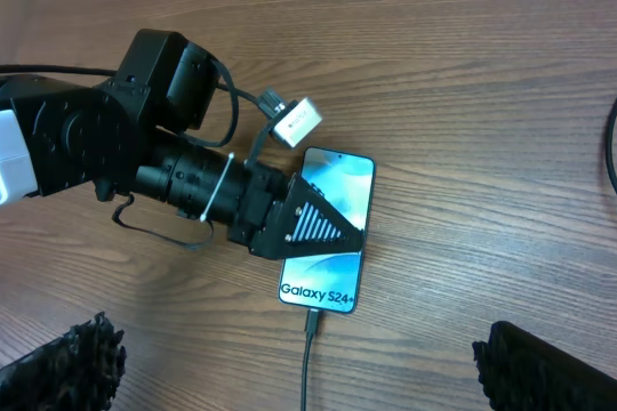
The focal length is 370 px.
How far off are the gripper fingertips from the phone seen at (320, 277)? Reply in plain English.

The distance from the fingertips to the phone seen at (320, 277) is 26.3 centimeters.

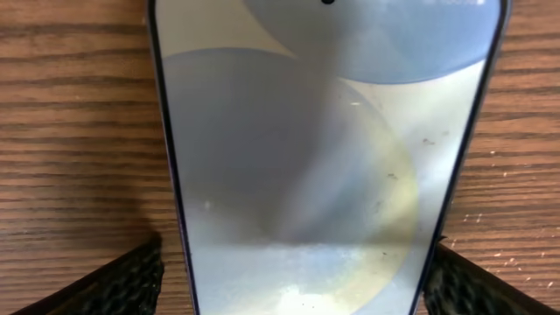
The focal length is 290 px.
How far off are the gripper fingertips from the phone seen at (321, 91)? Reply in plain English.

The distance from the fingertips to the phone seen at (321, 91) is 5.8 centimeters.

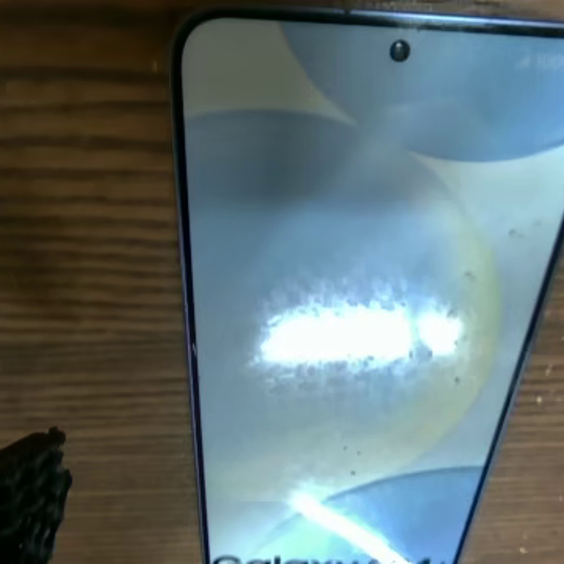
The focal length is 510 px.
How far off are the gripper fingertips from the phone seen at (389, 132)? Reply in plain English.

The distance from the fingertips to the phone seen at (389, 132) is 6.3 centimeters.

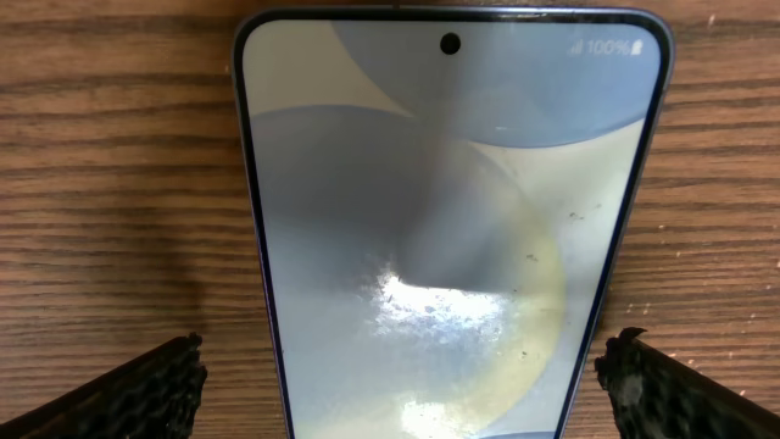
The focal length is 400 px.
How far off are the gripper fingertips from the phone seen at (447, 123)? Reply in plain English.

The distance from the fingertips to the phone seen at (447, 123) is 5.7 centimeters.

